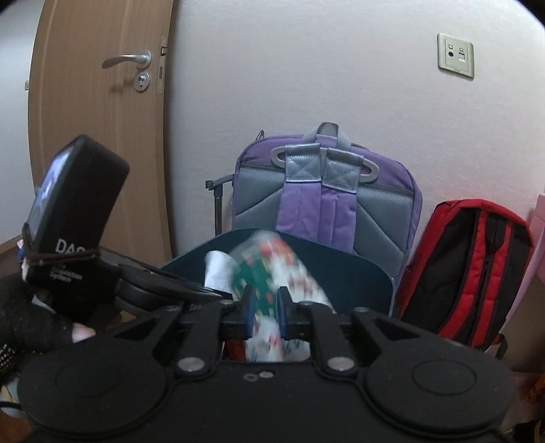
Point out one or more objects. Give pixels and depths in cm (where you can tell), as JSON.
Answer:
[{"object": "wooden door", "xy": [102, 119], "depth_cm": 55.9}, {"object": "tissue", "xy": [218, 273]}, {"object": "bin", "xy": [358, 283]}]

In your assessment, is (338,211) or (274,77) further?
(274,77)

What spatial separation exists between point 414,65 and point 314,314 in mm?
497

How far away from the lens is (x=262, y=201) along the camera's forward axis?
0.380 meters

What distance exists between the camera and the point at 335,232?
0.334 metres

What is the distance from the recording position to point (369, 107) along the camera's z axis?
1.362ft

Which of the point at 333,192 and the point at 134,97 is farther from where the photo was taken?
the point at 134,97

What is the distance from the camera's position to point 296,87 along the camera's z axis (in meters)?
0.452

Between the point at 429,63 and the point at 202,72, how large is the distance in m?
0.498

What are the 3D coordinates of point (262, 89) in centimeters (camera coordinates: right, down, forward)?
(-1.8, -30.4, 47.7)

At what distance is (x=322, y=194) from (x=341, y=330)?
27.2cm

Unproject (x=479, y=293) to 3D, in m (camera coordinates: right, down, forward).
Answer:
(0.387, 0.114, 0.341)

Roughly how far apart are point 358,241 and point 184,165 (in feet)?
1.596

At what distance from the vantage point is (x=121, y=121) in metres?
0.549

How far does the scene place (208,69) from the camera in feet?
1.628

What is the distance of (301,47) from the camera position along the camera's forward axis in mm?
410

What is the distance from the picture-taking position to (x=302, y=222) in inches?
13.59

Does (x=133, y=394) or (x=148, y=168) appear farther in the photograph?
(x=148, y=168)
